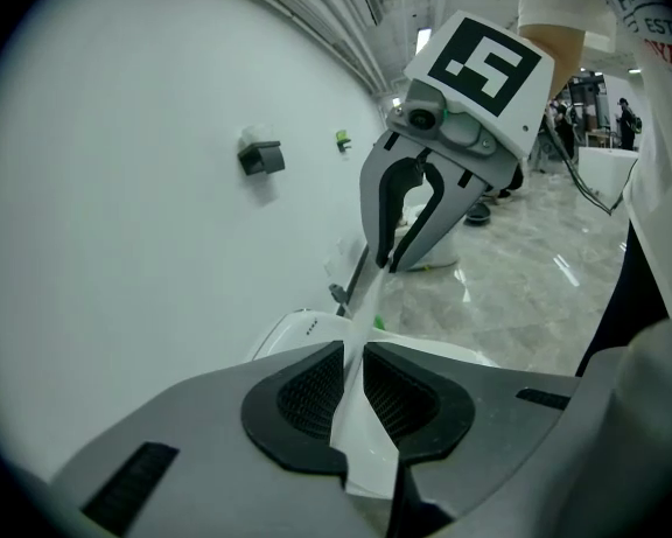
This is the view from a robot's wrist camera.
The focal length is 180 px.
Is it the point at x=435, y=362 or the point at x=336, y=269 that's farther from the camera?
the point at x=336, y=269
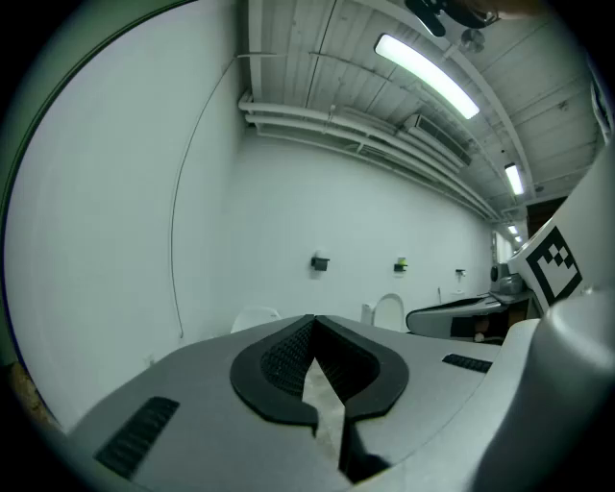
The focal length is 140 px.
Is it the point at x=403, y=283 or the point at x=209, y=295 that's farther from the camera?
the point at x=403, y=283
